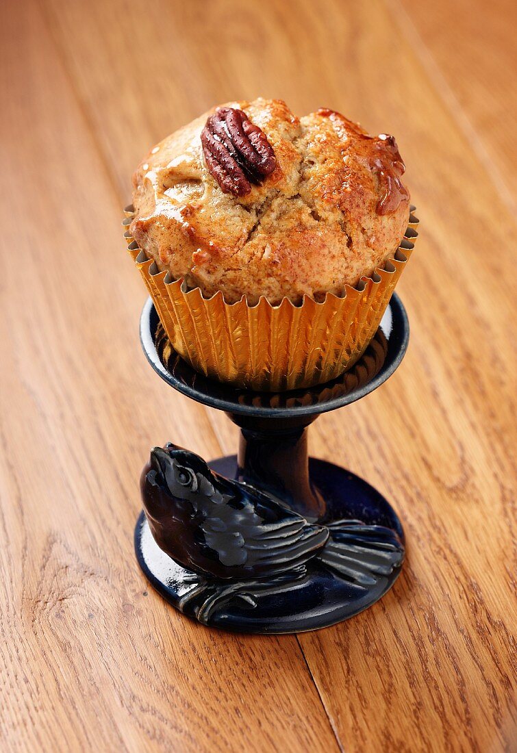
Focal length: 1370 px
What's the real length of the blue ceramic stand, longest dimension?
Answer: 3.9 inches.
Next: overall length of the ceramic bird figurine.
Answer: 2.7 inches.
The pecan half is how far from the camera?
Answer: 13.2 inches.
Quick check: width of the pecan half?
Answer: 0.6 inches.
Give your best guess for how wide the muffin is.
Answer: 2.8 inches.
